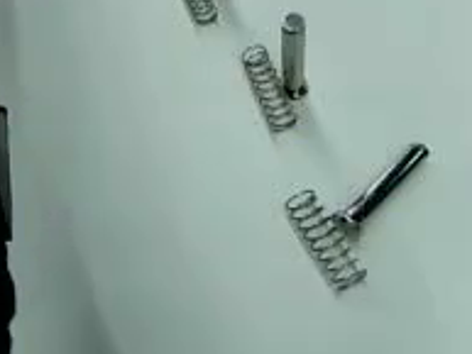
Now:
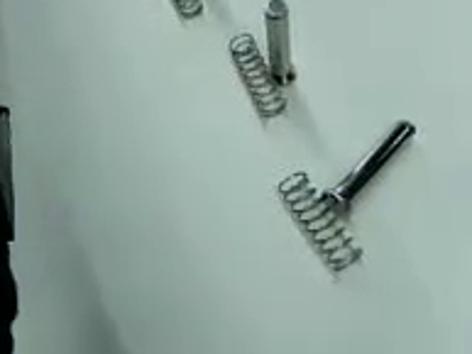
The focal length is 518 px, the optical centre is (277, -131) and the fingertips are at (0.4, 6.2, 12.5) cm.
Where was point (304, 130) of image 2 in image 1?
[314, 146]
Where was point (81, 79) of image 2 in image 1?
[90, 81]
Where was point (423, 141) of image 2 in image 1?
[436, 160]
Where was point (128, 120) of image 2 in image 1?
[135, 126]
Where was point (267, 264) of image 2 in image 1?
[271, 280]
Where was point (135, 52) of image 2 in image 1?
[147, 55]
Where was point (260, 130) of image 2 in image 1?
[269, 143]
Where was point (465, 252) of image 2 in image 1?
out of view
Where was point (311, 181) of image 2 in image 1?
[319, 200]
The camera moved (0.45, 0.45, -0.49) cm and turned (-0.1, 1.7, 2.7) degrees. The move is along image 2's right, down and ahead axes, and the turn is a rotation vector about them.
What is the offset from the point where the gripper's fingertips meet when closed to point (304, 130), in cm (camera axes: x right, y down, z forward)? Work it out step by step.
In image 1: (314, 146)
Lens distortion: too large to triangulate
Depth by eye ≈ 24.2 cm
Right of the camera ≈ 1.4 cm
Down from the camera ≈ 13.4 cm
From the fingertips = (right, down, depth) − fingertips = (1.4, 13.4, 24.2) − (0.4, 6.2, 12.5) = (1.0, 7.2, 11.7) cm
Between the fingers? no
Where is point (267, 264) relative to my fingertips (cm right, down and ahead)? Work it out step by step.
In image 1: (271, 280)
Lens distortion: too large to triangulate
Depth by eye ≈ 18.0 cm
Right of the camera ≈ -0.4 cm
Down from the camera ≈ 17.5 cm
From the fingertips = (right, down, depth) − fingertips = (-0.4, 17.5, 18.0) − (0.4, 6.2, 12.5) = (-0.8, 11.3, 5.5) cm
Between the fingers? no
